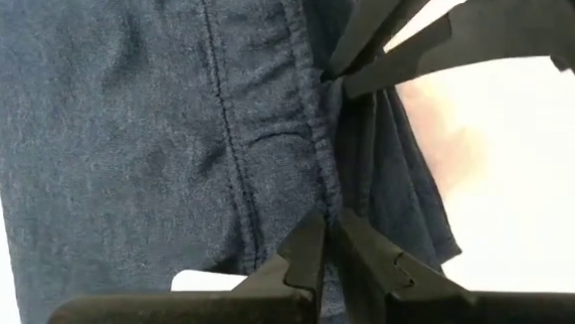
(1) Does the direction the gripper faces take it within 1 inch of the navy cloth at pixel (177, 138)?
Solution: Nope
(2) Does the TCP fall short of the navy cloth after 0.4 inches along its heading?
Solution: Yep
